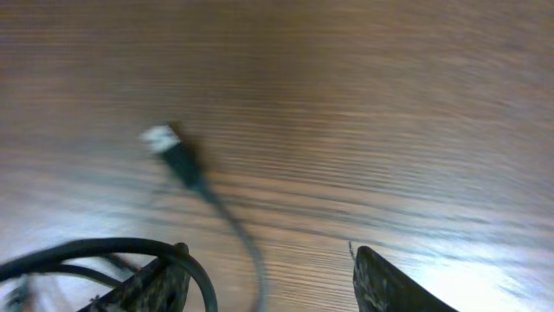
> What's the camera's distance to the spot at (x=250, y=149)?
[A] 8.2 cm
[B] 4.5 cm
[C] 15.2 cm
[C] 15.2 cm
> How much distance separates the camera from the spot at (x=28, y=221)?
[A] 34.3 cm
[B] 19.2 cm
[B] 19.2 cm
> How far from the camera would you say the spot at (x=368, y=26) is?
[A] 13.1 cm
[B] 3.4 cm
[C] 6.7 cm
[A] 13.1 cm
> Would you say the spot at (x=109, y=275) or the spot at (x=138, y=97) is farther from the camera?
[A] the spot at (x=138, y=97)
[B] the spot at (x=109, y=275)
[B] the spot at (x=109, y=275)
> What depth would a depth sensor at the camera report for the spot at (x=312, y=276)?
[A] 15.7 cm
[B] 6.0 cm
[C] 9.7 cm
[A] 15.7 cm
